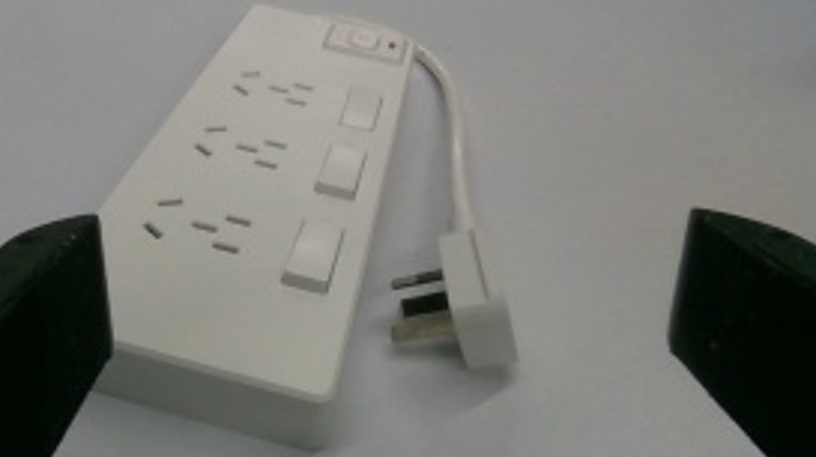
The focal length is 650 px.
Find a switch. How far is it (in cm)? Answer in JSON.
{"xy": [318, 243], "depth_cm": 20.5}
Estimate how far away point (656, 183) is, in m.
0.30
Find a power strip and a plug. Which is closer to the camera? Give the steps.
Power strip: pixel (237, 213), depth ≈ 21.1 cm
Plug: pixel (458, 315), depth ≈ 18.9 cm
Comparison: 18.9 < 21.1
Answer: plug
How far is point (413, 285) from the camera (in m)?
0.21
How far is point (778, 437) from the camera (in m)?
0.08
